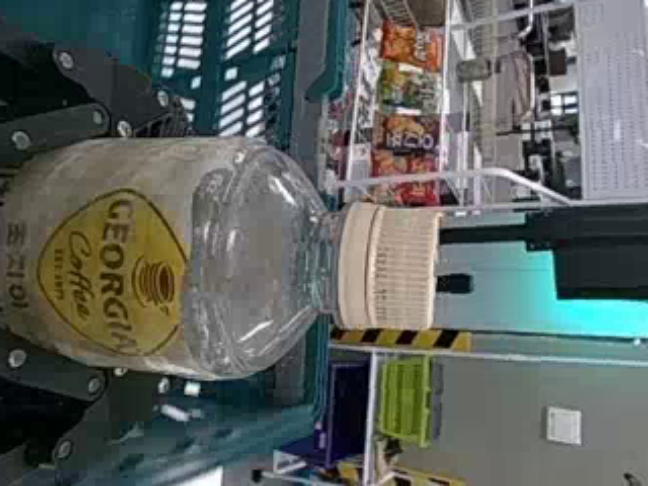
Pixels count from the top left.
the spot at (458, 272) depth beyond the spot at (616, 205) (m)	0.92
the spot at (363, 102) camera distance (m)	1.43
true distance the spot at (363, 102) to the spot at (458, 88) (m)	0.31
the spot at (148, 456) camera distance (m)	0.21
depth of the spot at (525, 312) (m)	1.87
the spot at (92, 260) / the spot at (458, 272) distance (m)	2.07
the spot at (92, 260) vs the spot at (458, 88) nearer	spot at (92, 260)
